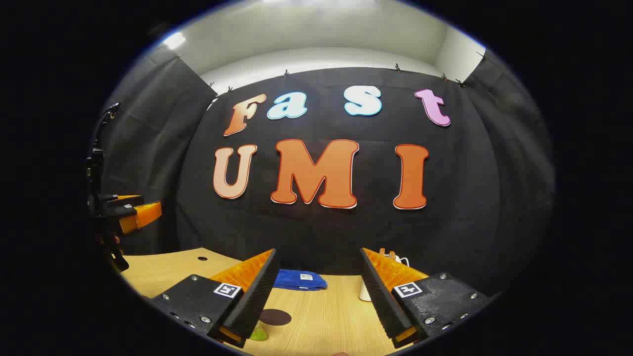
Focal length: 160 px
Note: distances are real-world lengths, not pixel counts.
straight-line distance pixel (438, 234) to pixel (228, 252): 94.2 centimeters.
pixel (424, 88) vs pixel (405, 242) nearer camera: Pixel (405, 242).
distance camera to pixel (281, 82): 80.6 centimeters.
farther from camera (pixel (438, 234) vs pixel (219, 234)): Pixel (219, 234).
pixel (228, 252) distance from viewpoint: 61.8 centimeters.
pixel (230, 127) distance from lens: 78.5 centimeters.
